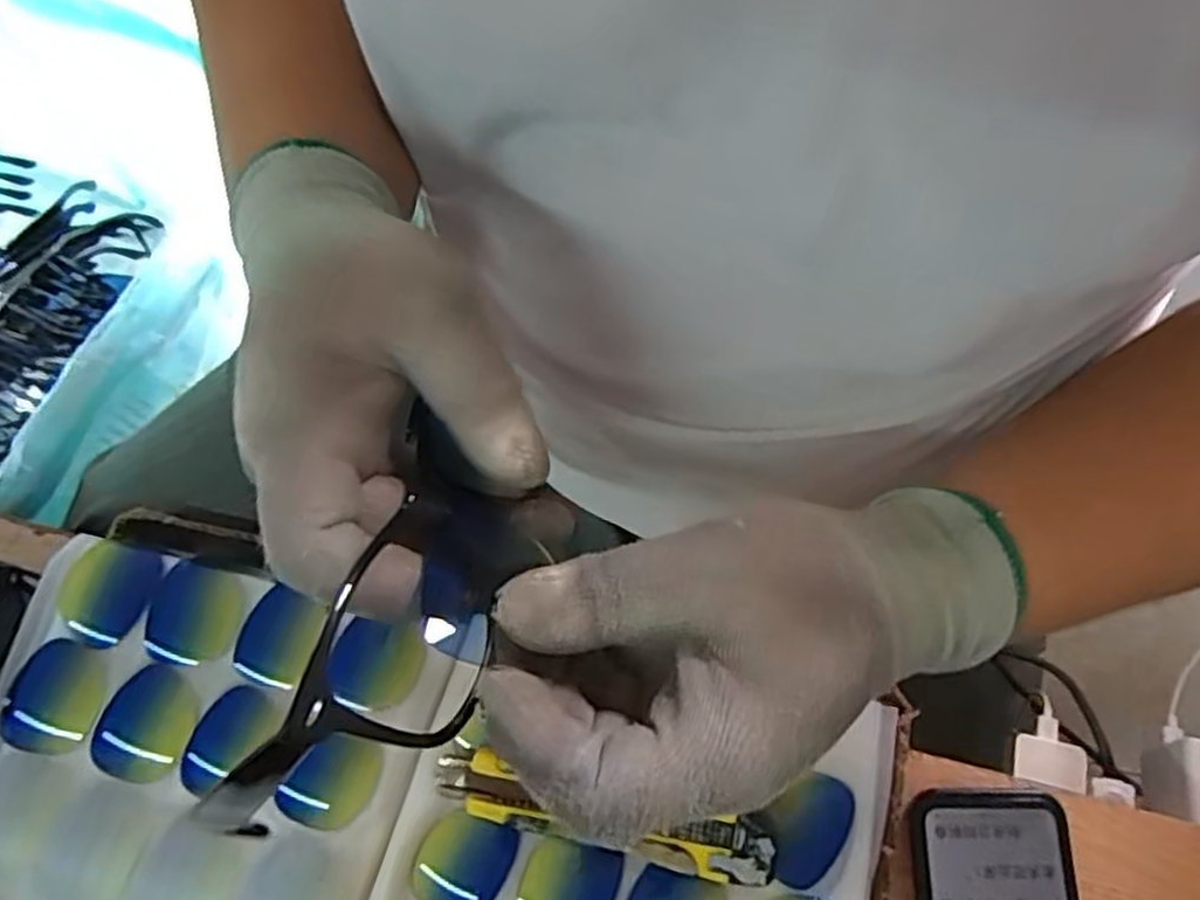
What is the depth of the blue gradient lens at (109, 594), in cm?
40.6
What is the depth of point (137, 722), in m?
0.392
